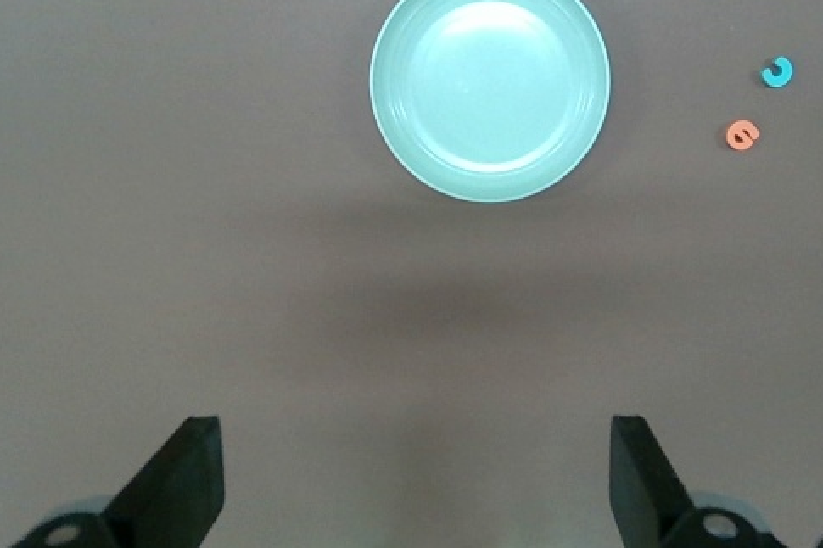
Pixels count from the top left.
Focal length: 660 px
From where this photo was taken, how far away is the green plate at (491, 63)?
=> Roughly 55.7 cm from the viewpoint.
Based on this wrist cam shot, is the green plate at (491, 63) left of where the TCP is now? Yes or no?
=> no
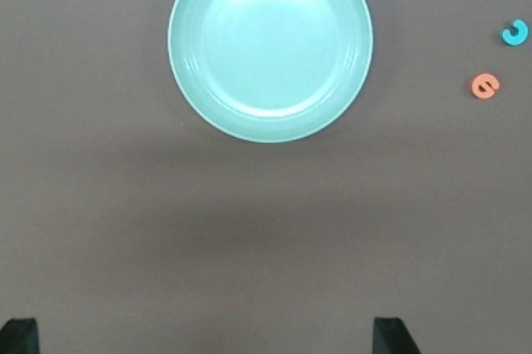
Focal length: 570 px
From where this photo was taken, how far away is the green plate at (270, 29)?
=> Roughly 56.2 cm from the viewpoint.
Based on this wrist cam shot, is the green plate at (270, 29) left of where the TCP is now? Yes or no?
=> no
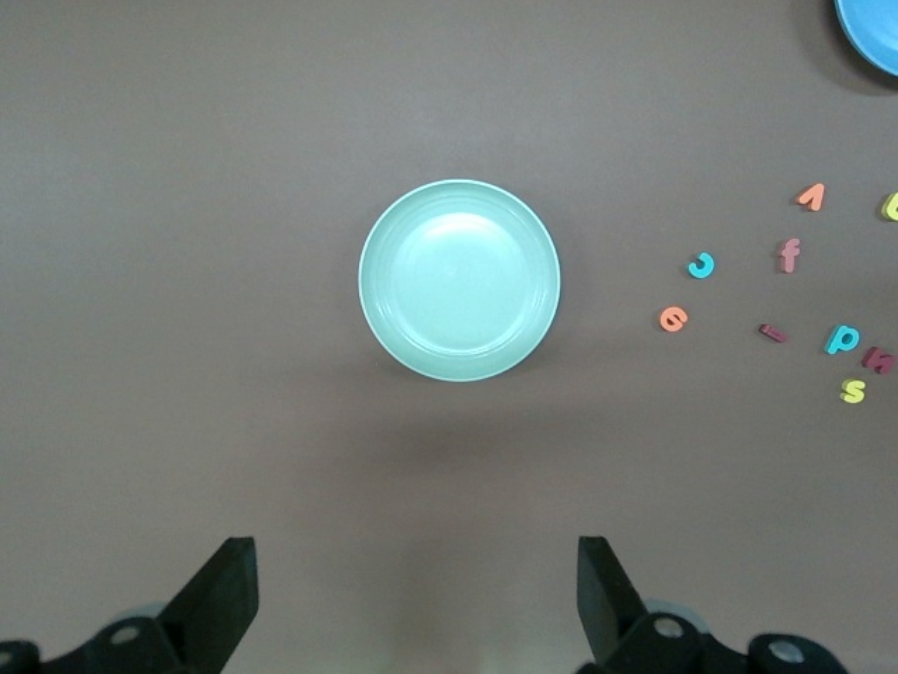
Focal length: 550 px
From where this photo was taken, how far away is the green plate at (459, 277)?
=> Roughly 55.0 cm from the viewpoint.
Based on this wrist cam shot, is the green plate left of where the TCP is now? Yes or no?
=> no
